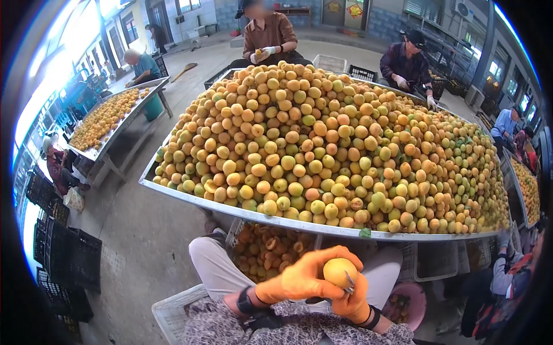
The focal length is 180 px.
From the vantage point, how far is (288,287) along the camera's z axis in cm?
21.2

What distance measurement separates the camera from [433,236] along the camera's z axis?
407mm

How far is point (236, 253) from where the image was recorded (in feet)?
2.195

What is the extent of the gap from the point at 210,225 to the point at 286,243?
442mm

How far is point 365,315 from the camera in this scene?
0.742 ft

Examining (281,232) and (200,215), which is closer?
(281,232)

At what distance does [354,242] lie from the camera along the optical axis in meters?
0.821

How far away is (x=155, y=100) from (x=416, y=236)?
213.1cm

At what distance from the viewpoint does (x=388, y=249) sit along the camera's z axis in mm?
500

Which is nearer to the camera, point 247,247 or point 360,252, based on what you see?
point 247,247

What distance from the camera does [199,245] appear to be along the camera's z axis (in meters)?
0.460

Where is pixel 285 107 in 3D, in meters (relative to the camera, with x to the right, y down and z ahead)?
(0.007, -0.220, 0.571)

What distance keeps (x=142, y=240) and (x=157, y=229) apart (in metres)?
0.161

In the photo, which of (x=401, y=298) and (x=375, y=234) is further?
(x=401, y=298)

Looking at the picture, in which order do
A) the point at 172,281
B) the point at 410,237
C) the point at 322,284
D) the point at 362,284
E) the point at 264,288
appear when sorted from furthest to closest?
the point at 172,281
the point at 410,237
the point at 264,288
the point at 362,284
the point at 322,284

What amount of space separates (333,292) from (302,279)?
0.057 metres

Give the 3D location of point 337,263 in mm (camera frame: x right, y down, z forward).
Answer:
(69, 118, 197)

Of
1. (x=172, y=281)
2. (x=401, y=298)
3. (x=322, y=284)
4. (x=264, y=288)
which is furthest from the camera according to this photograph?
(x=172, y=281)

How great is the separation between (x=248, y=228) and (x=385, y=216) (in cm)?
55.3

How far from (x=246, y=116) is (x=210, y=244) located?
42.9 centimetres

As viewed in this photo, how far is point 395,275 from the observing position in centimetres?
41.8

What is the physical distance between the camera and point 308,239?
28.28 inches

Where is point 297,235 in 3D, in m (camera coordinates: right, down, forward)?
(0.061, 0.278, 0.739)
